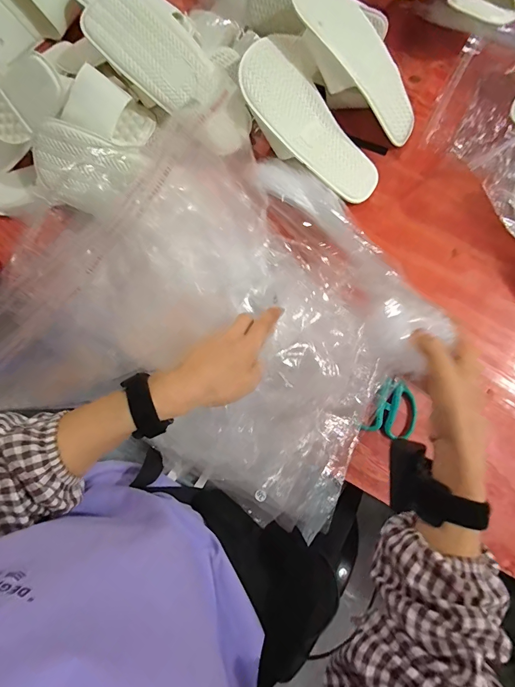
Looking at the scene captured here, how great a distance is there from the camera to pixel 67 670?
0.630 feet

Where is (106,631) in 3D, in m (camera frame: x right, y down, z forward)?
(-0.084, 0.161, 0.215)

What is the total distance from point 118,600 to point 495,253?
63.2cm

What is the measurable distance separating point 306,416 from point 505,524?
1.005 feet

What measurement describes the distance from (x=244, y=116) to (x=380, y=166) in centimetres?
23.9

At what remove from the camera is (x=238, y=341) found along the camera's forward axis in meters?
0.387

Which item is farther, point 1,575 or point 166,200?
point 166,200

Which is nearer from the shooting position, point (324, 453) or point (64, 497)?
point (64, 497)

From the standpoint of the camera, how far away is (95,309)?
0.485 metres

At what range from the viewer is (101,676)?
19.7cm

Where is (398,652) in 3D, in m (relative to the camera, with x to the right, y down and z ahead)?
(0.109, 0.234, 0.289)

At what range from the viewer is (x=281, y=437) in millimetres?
491

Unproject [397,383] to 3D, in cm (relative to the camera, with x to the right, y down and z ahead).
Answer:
(19.6, 5.4, 50.1)

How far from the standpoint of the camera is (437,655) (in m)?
0.271

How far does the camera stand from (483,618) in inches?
10.63

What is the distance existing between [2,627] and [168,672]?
0.092 meters

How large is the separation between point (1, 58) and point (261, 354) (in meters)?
0.718

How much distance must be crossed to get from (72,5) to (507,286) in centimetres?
88.1

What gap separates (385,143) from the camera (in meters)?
0.587

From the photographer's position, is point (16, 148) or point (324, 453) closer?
point (324, 453)

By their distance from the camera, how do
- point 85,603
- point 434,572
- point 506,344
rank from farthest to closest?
point 506,344
point 434,572
point 85,603

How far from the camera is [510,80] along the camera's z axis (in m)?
0.544

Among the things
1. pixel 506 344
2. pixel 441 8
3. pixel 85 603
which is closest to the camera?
pixel 85 603
